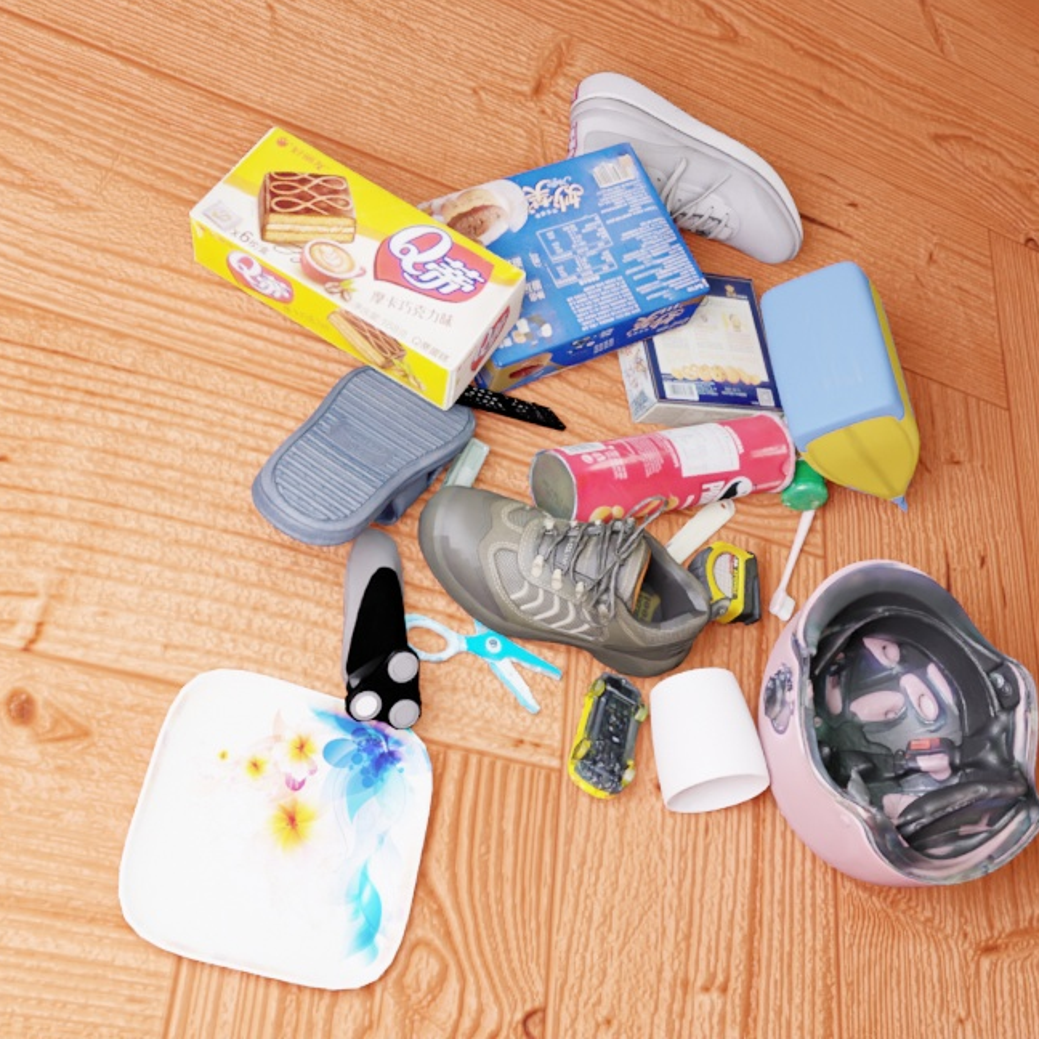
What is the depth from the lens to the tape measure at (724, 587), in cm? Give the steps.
Edges: (724, 541), (724, 623)
Actual size across the view ≈ 6.8 cm
Apparent size = 623 - 541 = 82 px
Focal length ≈ 1470 px
Depth = focal length * actual size / apparent size = 1470 * 6.8 / 82 = 121.9 cm
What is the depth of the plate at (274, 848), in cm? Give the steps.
Edges: (138, 796), (419, 866)
Actual size across the view ≈ 18.8 cm
Apparent size = sqrt((419 - 138)^2 + (866 - 796)^2) = 290 px
Depth = focal length * actual size / apparent size = 1470 * 18.8 / 290 = 95.3 cm
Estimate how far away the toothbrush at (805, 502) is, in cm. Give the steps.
Edges: (813, 468), (770, 612)
Actual size across the view ≈ 13.4 cm
Apparent size = sqrt((813 - 770)^2 + (612 - 468)^2) = 150 px
Depth = focal length * actual size / apparent size = 1470 * 13.4 / 150 = 131.3 cm
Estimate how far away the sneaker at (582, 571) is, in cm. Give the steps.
Edges: (418, 523), (711, 620)
Actual size across the view ≈ 22.5 cm
Apparent size = sqrt((711 - 418)^2 + (620 - 523)^2) = 309 px
Depth = focal length * actual size / apparent size = 1470 * 22.5 / 309 = 107.0 cm
